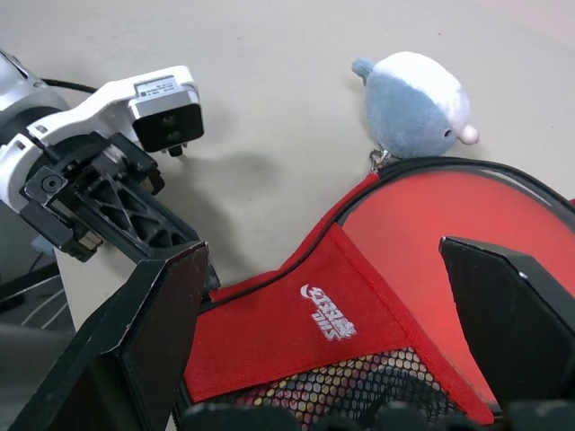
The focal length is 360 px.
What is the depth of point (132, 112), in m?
0.167
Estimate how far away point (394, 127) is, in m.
0.229
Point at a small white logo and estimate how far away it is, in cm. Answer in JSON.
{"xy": [329, 321], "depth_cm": 18.3}
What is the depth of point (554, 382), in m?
0.063
